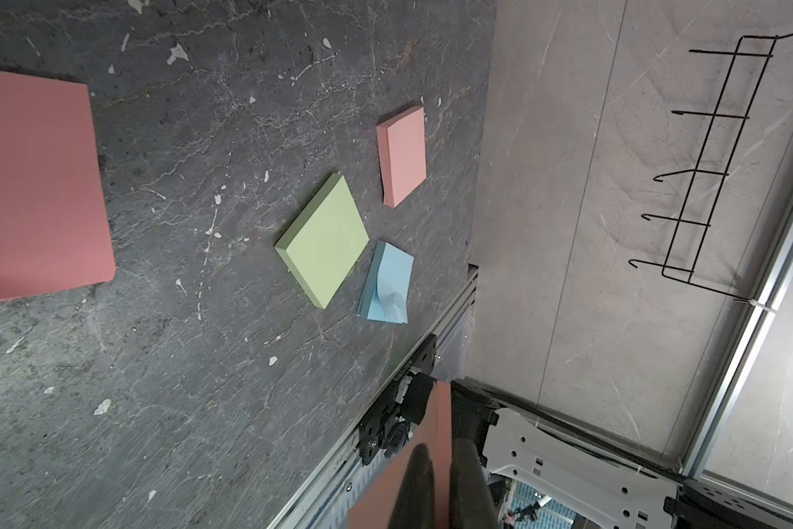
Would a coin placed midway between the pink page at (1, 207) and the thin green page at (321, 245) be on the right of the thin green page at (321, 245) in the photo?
No
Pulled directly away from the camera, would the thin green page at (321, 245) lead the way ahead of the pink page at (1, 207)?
Yes
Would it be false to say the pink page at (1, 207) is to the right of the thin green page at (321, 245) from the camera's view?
Yes
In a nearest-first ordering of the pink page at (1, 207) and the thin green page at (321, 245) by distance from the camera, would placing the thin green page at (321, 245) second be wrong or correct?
Correct
